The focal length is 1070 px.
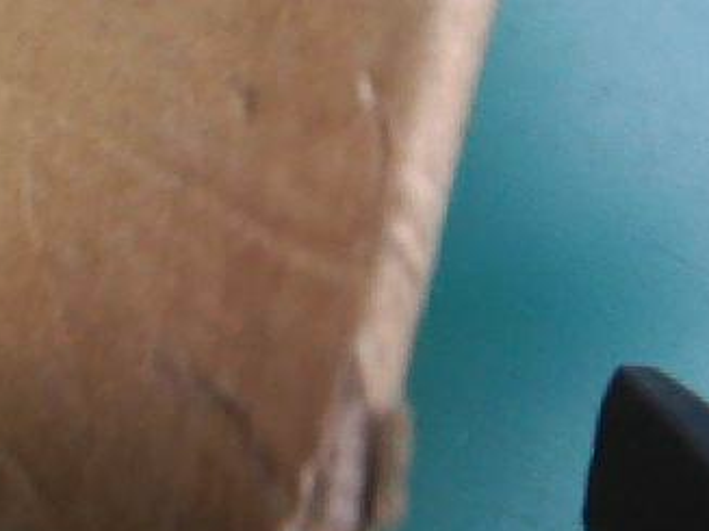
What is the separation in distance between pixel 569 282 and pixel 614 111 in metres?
0.030

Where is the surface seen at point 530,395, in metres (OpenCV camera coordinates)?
(0.030, 0.022, 0.192)

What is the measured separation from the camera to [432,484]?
19.7cm

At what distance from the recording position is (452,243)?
0.189 meters

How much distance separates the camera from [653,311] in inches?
7.39

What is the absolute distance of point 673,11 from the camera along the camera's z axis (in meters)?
0.180

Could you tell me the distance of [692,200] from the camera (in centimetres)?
18.4

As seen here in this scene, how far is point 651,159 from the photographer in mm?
184

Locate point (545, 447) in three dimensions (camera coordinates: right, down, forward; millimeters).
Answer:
(32, 31, 194)

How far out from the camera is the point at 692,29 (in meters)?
0.180

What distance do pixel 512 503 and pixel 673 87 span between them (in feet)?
0.250

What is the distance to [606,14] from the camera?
0.594ft

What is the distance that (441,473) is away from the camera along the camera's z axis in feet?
0.644

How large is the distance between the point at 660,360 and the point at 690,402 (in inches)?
2.98

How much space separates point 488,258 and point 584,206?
0.018 metres

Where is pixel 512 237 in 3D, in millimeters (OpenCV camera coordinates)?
(27, -5, 188)
